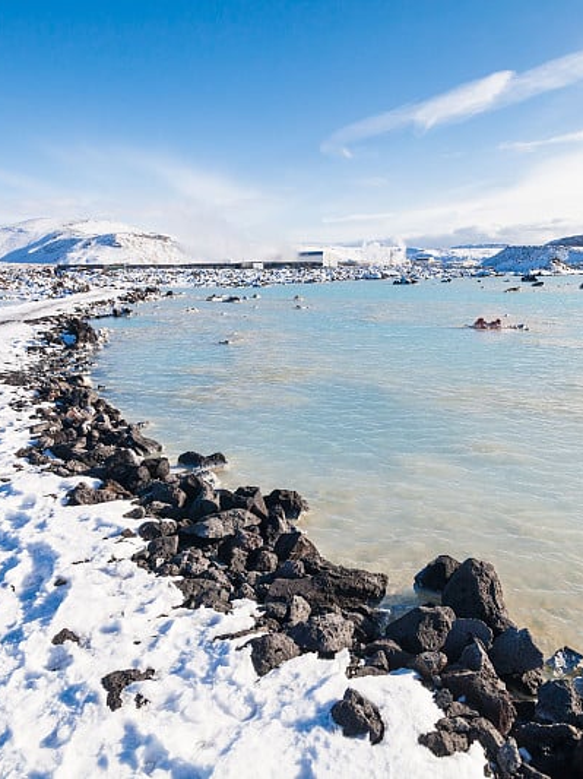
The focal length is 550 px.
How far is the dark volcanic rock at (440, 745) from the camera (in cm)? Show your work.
Edge pixels: (418, 741), (467, 741)
Actual span ≈ 37.3 cm
Span in the image = 467 − 418 = 49 px
Depth = focal length × actual span ÷ span in the image = 550 × 37.3 ÷ 49 = 418.7 cm
